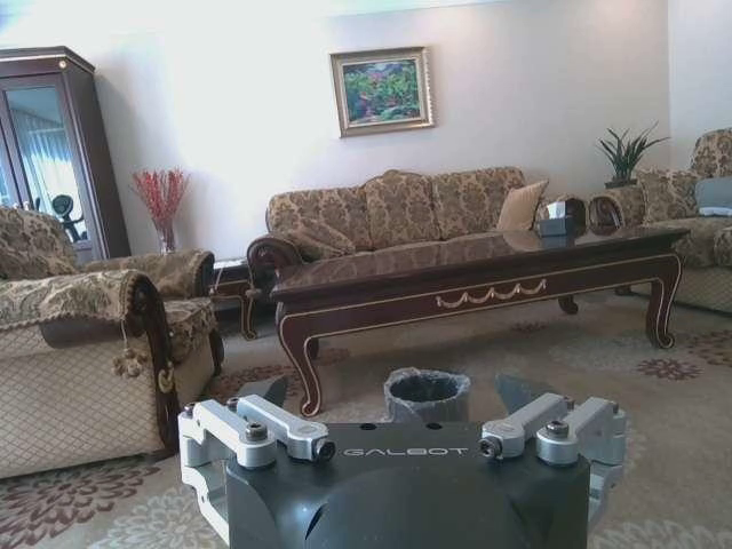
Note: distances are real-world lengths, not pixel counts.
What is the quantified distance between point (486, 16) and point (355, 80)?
4.027 feet

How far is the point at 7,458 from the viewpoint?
143.3cm

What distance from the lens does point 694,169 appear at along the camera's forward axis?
2.807m

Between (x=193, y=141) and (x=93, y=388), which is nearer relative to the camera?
(x=93, y=388)

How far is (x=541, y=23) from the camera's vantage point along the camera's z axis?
3762 millimetres

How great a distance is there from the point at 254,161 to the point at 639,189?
2.743 metres

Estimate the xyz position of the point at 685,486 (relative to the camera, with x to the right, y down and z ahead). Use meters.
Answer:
(0.761, 0.495, 1.073)

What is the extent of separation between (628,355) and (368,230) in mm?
2049

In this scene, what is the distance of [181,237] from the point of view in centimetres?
361.9

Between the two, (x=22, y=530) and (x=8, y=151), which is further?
(x=8, y=151)

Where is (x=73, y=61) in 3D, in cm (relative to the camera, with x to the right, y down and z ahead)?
(-200.9, -149.6, 304.5)

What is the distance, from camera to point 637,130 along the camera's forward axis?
3988mm

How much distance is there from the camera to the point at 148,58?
3407 millimetres

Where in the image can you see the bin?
(426, 395)

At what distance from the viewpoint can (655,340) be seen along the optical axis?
75.55 inches

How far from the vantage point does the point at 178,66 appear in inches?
135.50

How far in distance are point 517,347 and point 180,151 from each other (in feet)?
9.544

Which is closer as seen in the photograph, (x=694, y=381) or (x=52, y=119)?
(x=694, y=381)
